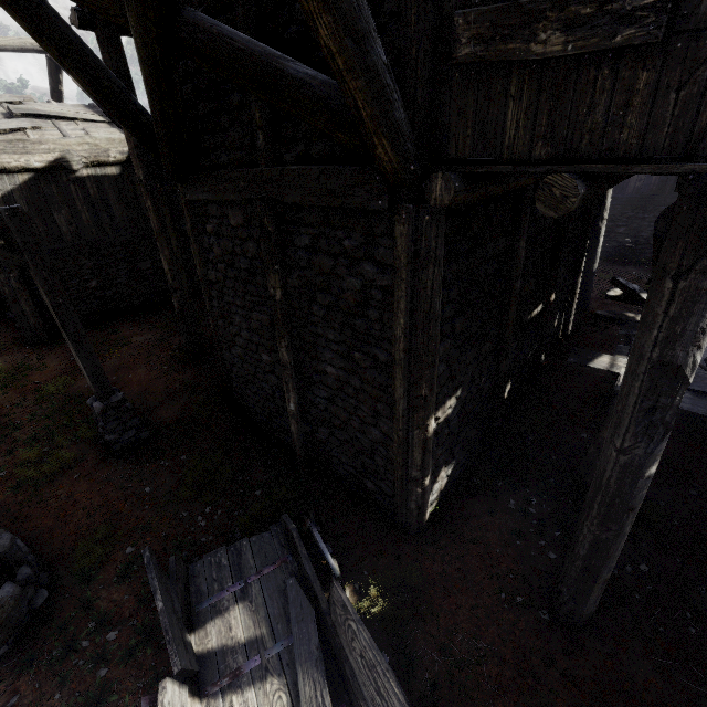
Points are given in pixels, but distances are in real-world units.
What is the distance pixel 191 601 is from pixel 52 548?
3076 millimetres

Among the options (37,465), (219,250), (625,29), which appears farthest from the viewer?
(37,465)

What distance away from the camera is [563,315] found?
985 centimetres

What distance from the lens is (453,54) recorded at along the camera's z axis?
2867 millimetres

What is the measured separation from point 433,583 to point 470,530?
1084mm

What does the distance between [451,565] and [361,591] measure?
1407 mm

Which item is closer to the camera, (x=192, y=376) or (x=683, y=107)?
(x=683, y=107)

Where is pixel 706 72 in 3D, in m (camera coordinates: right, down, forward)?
(2.15, -1.71, 2.15)

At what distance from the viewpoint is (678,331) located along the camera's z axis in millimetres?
2668

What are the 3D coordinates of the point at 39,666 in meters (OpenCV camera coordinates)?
(-3.97, 3.96, 4.47)

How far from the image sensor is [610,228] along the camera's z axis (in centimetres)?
1533

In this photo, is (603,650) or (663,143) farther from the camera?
(603,650)

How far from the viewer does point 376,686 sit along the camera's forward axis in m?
3.23

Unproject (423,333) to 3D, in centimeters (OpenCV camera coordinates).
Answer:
(81, -23, 406)

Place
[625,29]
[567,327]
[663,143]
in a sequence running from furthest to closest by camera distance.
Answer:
[567,327] → [663,143] → [625,29]

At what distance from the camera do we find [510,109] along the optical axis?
9.30ft

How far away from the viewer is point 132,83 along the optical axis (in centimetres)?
702

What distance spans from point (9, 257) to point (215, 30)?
15.9ft

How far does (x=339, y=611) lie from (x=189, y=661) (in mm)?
1584

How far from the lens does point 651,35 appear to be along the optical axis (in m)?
2.16

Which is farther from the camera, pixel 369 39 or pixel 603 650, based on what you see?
pixel 603 650

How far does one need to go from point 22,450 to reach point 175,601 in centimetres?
594

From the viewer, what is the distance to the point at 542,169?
2783mm
